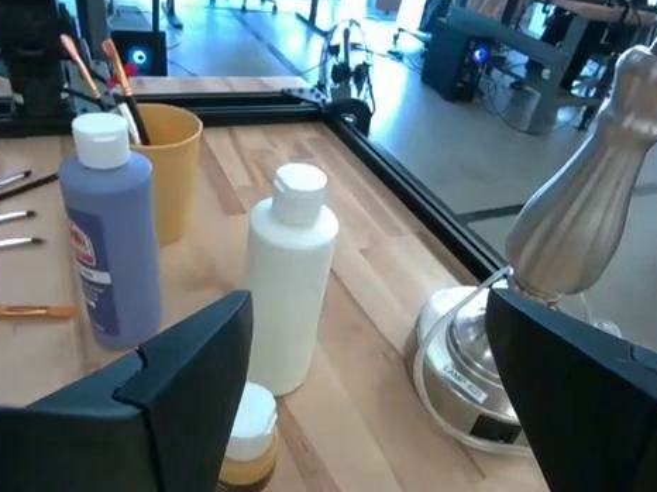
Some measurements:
If we want the gripper farther from the cup at (x=172, y=124), do we nudge it right or left?
Answer: right
Imagine someone sliding the cup at (x=172, y=124) over to the white bottle at (x=293, y=226). Right or left, in the image?
Answer: right
Down or up: in the picture, where is the white bottle at (x=293, y=226) compared with the cup at (x=172, y=124)?
Answer: down
Across the image, toward the purple bottle at (x=106, y=174), which way does the white bottle at (x=293, y=226) need to go? Left or right?
Answer: left
Relative to the camera, is the purple bottle at (x=106, y=174) closer or farther than the cup at (x=172, y=124)?
Answer: closer
In this wrist-camera image, is the white bottle at (x=293, y=226) closer to the camera than the cup at (x=172, y=124) or farther from it?
Answer: closer
